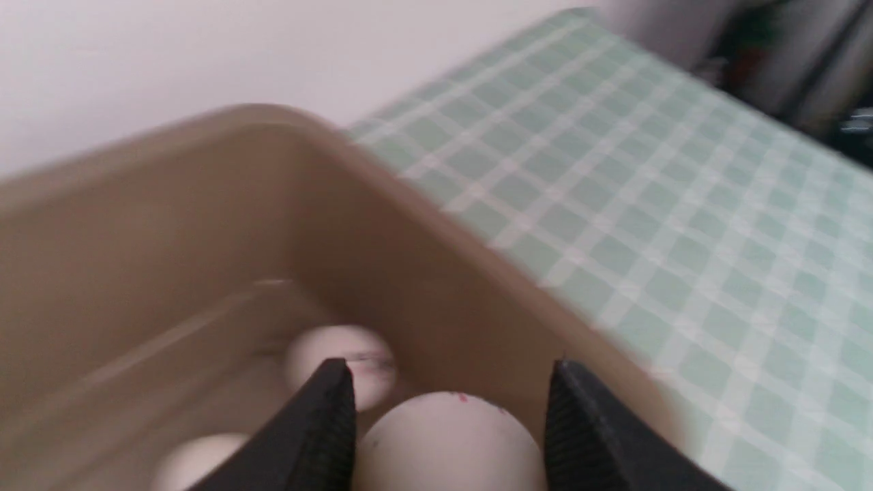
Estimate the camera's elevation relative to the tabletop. 259 mm
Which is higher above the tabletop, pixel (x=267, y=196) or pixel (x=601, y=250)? pixel (x=267, y=196)
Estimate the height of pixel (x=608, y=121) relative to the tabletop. 0 mm
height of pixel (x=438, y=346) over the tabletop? 17 mm
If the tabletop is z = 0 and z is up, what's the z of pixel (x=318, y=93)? 47 mm
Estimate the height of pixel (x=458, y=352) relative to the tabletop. 22 mm
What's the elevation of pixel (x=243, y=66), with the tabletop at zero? 82 mm
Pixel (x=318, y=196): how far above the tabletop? 53 mm
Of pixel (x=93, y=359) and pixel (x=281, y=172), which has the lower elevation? pixel (x=93, y=359)
